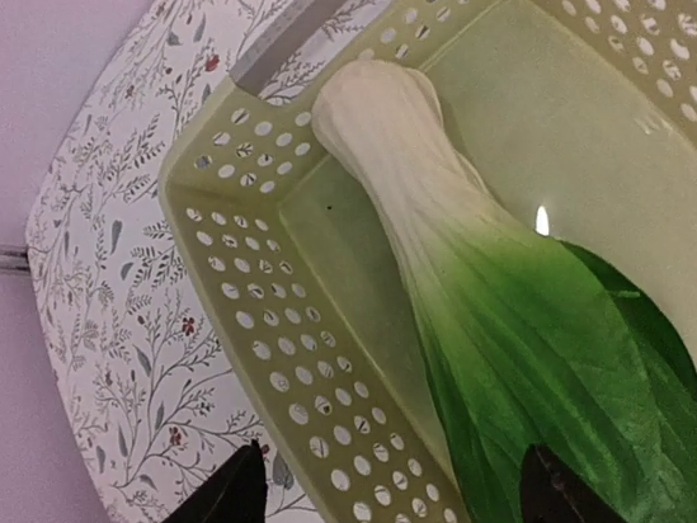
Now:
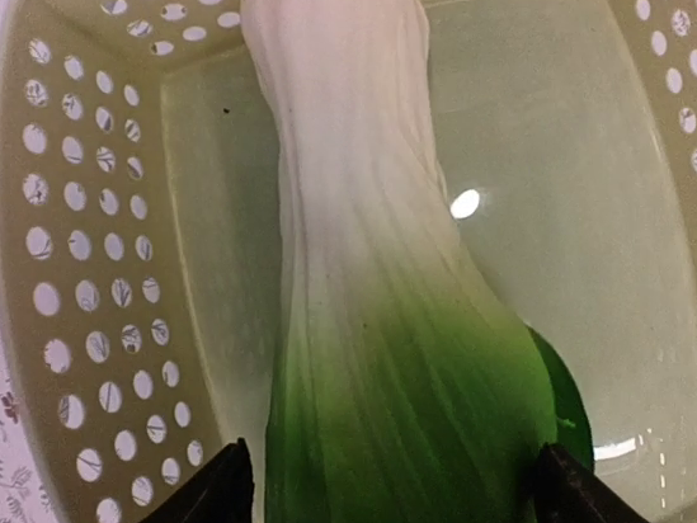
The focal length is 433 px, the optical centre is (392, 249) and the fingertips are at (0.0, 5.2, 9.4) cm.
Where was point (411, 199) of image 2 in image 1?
[449, 193]
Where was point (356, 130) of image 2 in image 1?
[403, 169]
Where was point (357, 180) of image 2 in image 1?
[413, 196]
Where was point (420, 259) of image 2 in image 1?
[466, 224]
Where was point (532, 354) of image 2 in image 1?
[565, 254]
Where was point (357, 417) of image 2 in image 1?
[461, 330]
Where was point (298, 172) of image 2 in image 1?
[381, 205]
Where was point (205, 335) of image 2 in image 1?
[376, 360]
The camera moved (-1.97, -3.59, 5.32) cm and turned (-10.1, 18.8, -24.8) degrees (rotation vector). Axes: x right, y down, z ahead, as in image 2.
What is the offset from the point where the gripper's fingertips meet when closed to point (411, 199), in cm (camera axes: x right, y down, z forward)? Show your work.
Match in image 1: (449, 193)
Lens distortion: small
Corrected for the turn = (449, 193) rotated by (10.1, -18.8, 24.8) degrees = (345, 114)
Parallax in y = 114 - 199 = -85 px
Pixels from centre = 114 - 249 = -135 px
Depth = (focal length * move down - pixels from centre * move ahead) / parallax = (433 * (-3.59) - (-135) * 5.32) / (-85) = (-1554.47 - (-718.2)) / (-85) = -836.27 / (-85) = 9.8 cm
Right of the camera = (x - centre x) * depth / focal length = (411 - 392) * 9.8 / 433 = 0.4 cm
Down from the camera = (y - centre y) * depth / focal length = (199 - 249) * 9.8 / 433 = -1.1 cm
Offset = (right, down, depth) - fingertips = (0.4, -1.1, 9.8) - (0.0, 5.2, 9.4) = (0.4, -6.3, 0.4) cm
Would closing now pinch that exact spot? no
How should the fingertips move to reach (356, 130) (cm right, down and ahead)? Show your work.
Match in image 1: (403, 169)
Lens distortion: small
Corrected for the turn = (403, 169) rotated by (10.1, -18.8, 24.8) degrees = (312, 65)
Parallax in y = 65 - 130 = -65 px
Pixels from centre = 65 - 249 = -184 px
Depth = (focal length * move down - pixels from centre * move ahead) / parallax = (433 * (-3.59) - (-184) * 5.32) / (-65) = (-1554.47 - (-978.88)) / (-65) = -575.59 / (-65) = 8.9 cm
Right of the camera = (x - centre x) * depth / focal length = (356 - 392) * 8.9 / 433 = -0.7 cm
Down from the camera = (y - centre y) * depth / focal length = (130 - 249) * 8.9 / 433 = -2.4 cm
Offset = (right, down, depth) - fingertips = (-0.7, -2.4, 8.9) - (0.0, 5.2, 9.4) = (-0.7, -7.6, -0.5) cm
Would closing now pinch that exact spot? no
